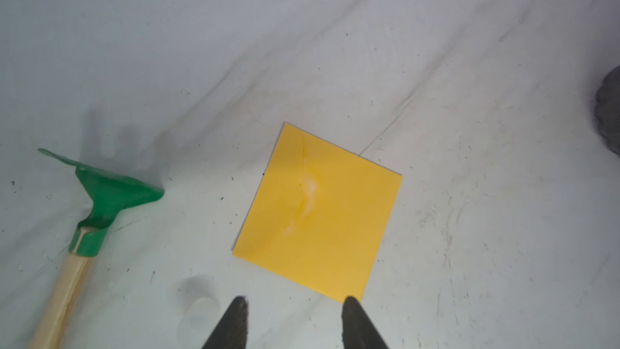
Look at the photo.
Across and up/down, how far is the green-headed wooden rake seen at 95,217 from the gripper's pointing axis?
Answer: 15.7 cm to the left / 3.6 cm down.
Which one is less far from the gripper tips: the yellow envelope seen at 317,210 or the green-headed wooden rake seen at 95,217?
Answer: The yellow envelope.
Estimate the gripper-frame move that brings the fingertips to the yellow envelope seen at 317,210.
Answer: 1.7 cm to the right / 4.1 cm down / 11.4 cm forward.
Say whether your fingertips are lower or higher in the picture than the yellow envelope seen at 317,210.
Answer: Lower.
